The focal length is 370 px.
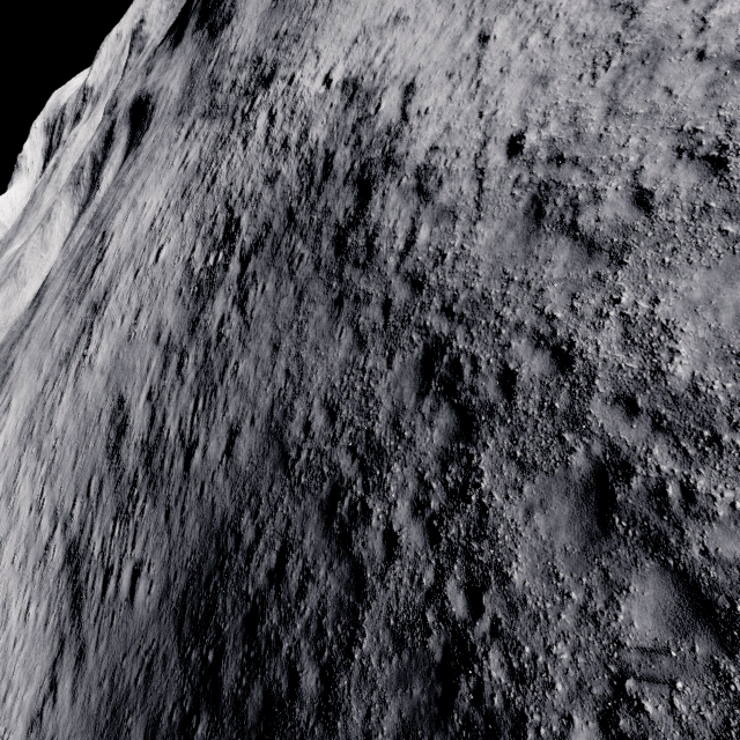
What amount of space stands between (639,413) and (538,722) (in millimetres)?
4762

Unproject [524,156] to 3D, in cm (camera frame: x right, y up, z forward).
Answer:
(373, 516, 895)

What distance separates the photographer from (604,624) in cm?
521

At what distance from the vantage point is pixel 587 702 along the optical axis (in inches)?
199

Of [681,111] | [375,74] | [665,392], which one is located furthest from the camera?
[375,74]

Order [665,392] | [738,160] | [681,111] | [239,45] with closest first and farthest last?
[665,392] < [738,160] < [681,111] < [239,45]

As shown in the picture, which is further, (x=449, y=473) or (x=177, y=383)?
(x=177, y=383)

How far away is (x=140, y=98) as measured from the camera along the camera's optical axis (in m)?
78.5

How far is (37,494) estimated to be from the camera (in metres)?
25.1

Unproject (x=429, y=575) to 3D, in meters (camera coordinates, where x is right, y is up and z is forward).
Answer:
(1.14, -3.92, 7.06)

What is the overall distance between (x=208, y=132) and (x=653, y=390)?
35.5 metres

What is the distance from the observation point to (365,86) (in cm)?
1576

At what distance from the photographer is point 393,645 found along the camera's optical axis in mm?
7090

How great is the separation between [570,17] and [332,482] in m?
13.8

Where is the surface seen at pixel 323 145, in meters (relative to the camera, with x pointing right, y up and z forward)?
(-2.03, 9.73, 16.02)

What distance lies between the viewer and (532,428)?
6695mm

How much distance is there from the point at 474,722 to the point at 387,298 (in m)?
8.75

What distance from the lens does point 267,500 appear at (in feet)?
35.6

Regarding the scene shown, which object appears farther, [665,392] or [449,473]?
[449,473]

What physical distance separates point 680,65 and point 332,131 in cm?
1234

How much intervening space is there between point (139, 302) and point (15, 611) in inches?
793

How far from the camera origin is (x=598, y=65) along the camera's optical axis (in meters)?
8.69

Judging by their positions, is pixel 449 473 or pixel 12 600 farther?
pixel 12 600
